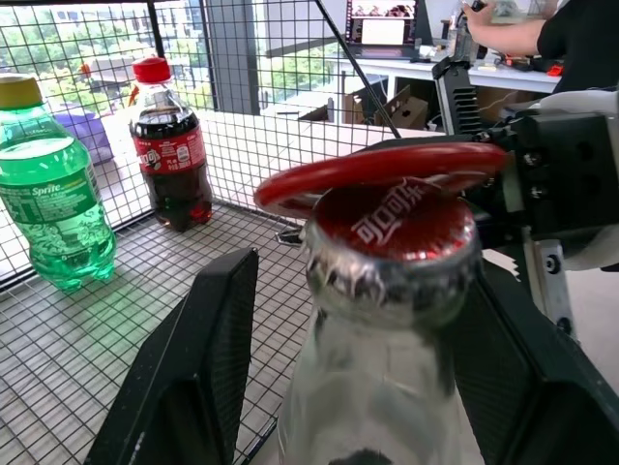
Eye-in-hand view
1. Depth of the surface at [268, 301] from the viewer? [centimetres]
29.4 cm.
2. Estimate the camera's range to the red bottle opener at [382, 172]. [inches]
It's 2.3 in away.
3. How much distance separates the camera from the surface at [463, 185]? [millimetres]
76 mm, roughly.
